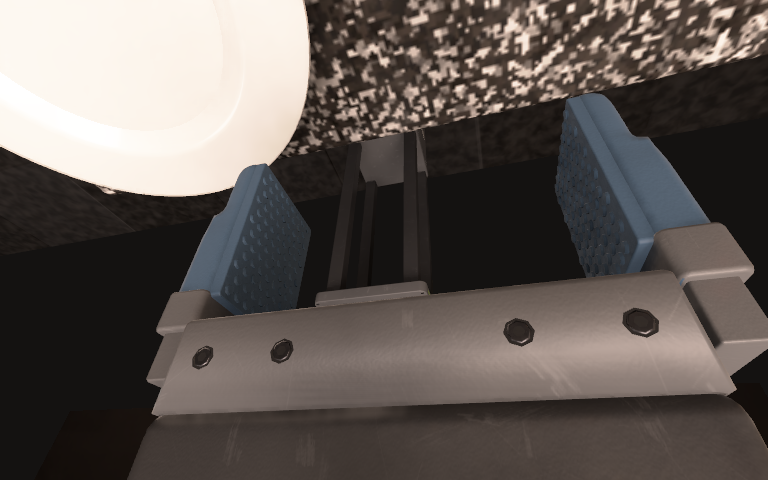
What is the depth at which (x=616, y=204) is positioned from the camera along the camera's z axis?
8.0 centimetres

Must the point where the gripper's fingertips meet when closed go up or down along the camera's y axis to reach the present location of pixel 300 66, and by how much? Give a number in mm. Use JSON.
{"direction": "up", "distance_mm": 75}

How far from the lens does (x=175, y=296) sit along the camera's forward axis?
0.094 metres

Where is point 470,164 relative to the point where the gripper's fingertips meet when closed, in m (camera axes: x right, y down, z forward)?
(0.348, -0.290, 1.390)

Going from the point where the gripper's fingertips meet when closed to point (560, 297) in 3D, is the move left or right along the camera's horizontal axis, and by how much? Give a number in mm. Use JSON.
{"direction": "right", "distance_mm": 19}

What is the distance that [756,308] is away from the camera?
0.059m

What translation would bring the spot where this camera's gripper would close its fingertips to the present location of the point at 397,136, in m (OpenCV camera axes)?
(0.022, -0.225, 0.748)

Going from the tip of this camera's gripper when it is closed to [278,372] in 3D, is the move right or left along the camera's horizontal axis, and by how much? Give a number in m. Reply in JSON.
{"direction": "left", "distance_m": 0.030}

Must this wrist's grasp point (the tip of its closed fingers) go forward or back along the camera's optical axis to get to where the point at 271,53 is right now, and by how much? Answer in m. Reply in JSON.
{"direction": "forward", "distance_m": 0.072}

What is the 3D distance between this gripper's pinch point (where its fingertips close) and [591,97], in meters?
0.057

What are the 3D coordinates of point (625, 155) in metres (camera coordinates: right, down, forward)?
(0.056, -0.019, 0.084)

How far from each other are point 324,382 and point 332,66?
206mm

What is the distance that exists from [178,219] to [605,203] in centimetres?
209.2

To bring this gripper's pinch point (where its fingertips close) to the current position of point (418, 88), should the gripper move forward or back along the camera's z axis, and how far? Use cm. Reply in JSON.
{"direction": "forward", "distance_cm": 10.2}

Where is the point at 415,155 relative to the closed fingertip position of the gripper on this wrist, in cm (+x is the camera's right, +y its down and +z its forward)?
(5.8, -16.1, 66.5)

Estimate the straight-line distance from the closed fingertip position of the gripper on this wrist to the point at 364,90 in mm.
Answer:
129

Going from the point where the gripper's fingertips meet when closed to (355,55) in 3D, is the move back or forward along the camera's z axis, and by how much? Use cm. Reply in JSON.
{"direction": "forward", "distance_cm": 8.7}

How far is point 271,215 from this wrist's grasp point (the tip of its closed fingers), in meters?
0.051

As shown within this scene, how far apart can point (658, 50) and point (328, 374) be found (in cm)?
25.5

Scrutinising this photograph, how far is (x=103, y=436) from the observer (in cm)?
496.0
